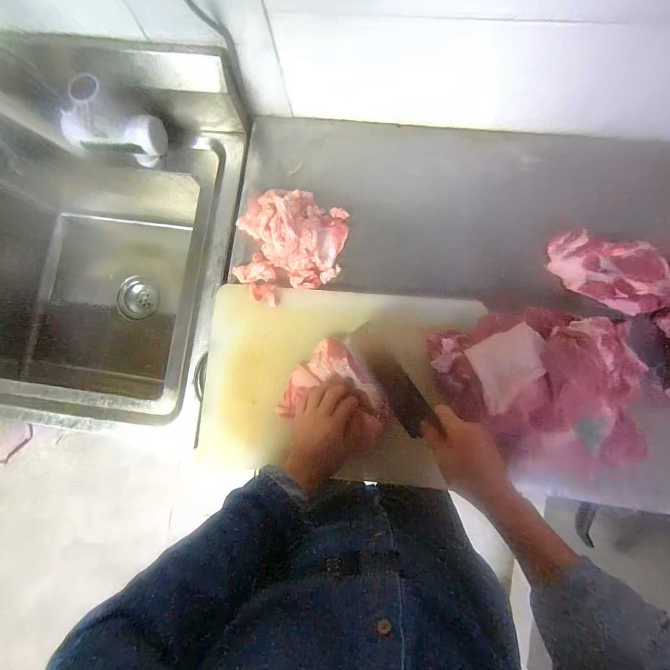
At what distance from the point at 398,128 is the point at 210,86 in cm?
31.5

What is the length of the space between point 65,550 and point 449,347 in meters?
1.731

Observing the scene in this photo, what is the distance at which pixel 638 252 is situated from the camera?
0.504 meters

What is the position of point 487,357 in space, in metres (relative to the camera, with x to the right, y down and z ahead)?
(0.206, 0.031, 0.450)

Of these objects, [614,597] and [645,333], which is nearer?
[614,597]

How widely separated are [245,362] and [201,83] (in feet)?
1.437

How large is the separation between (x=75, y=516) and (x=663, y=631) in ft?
5.876

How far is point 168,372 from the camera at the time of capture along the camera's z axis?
0.569m

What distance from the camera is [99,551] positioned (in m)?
1.374

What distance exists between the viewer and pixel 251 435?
20.44 inches

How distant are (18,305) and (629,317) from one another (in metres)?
1.241

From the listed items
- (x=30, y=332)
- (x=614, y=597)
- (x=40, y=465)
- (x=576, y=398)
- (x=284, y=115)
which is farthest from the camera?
(x=40, y=465)

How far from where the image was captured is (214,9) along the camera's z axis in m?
0.428

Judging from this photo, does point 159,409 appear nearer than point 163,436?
Yes

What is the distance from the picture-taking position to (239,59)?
498mm

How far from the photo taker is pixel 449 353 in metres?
0.499

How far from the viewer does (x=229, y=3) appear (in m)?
0.440

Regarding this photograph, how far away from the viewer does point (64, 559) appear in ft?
4.370

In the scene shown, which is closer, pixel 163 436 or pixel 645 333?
pixel 645 333

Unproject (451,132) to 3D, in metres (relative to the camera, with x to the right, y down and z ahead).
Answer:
(0.206, -0.358, 0.590)

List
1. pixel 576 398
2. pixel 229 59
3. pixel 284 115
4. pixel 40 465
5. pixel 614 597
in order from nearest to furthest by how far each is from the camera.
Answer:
pixel 614 597
pixel 576 398
pixel 229 59
pixel 284 115
pixel 40 465

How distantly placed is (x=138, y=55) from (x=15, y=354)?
0.726m

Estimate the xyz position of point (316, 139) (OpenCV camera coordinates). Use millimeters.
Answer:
(-32, -342, 581)
